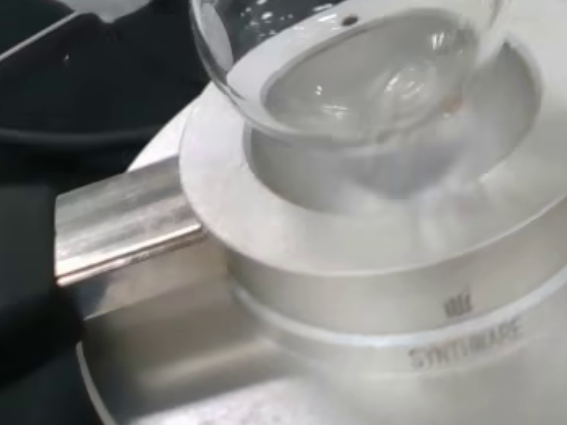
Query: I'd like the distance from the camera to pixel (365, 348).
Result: From where the picture was taken, pixel (365, 348) is about 16.9 centimetres away.
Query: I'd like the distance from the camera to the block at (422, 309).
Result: From where the picture was taken, the block at (422, 309) is about 16.1 centimetres away.
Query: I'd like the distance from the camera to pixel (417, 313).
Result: From where the picture was taken, pixel (417, 313) is about 16.2 centimetres away.
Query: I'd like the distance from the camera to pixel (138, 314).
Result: From where the picture was taken, pixel (138, 314) is about 19.3 centimetres away.
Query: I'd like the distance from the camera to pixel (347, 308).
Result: From where the picture was taken, pixel (347, 308) is about 16.3 centimetres away.
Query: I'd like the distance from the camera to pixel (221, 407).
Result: From where the picture was taken, pixel (221, 407) is about 17.7 centimetres away.
